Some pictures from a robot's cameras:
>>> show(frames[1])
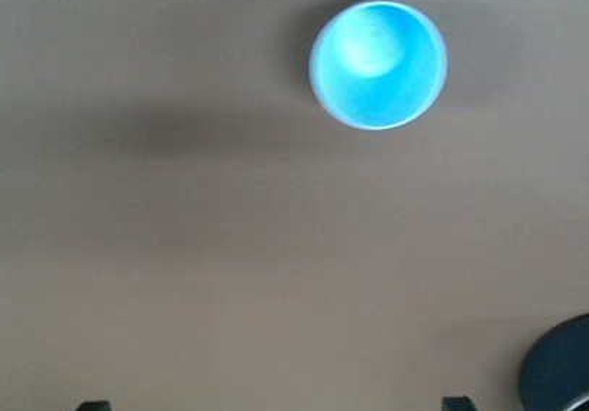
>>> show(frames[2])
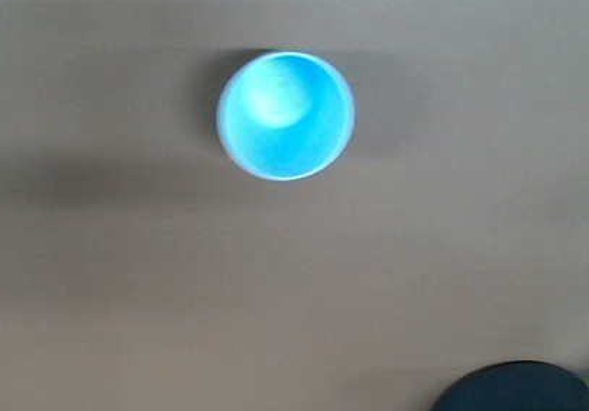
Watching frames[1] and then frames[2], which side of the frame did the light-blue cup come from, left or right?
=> right
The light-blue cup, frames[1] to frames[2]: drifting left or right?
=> left
